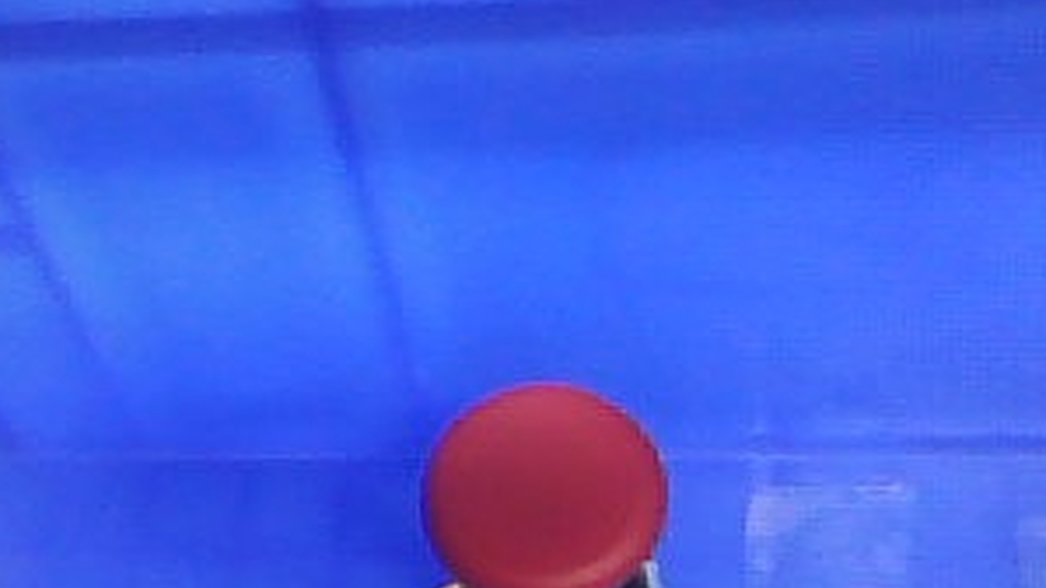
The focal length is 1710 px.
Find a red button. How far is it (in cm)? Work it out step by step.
Pixel: (543, 484)
Endpoints: (449, 562), (644, 432)
Size in the image = sqrt((644 - 449)**2 + (562 - 432)**2) = 234 px
Actual size ~ 3.6 cm
Distance from the camera = focal length * actual size / size in the image = 1710 * 3.6 / 234 = 26.3 cm
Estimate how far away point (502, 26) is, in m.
0.250
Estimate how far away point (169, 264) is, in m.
0.308
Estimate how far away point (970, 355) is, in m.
0.301
